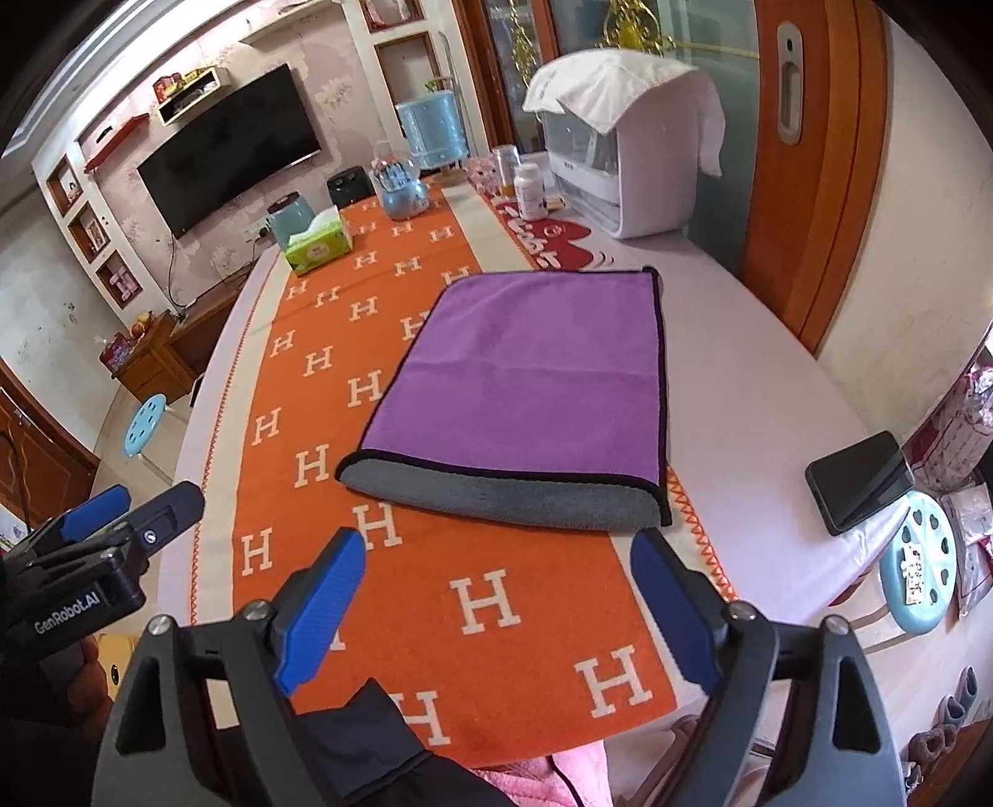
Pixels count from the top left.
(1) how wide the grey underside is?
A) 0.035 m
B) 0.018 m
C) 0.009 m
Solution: A
